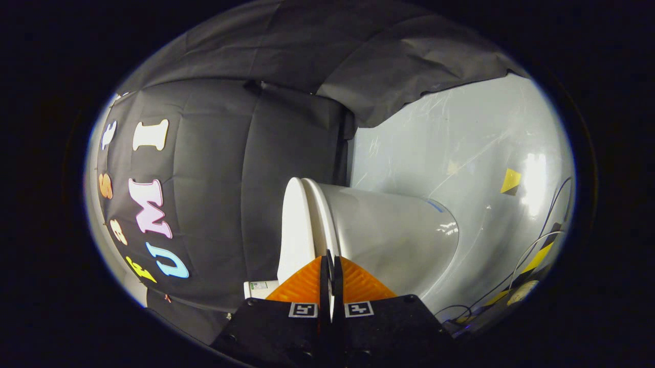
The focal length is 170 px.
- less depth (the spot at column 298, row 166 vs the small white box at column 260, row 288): The small white box at column 260, row 288.
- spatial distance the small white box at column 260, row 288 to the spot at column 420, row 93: 0.850 m.
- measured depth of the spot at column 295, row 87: 0.578 m.
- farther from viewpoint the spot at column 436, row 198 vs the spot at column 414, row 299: The spot at column 436, row 198.
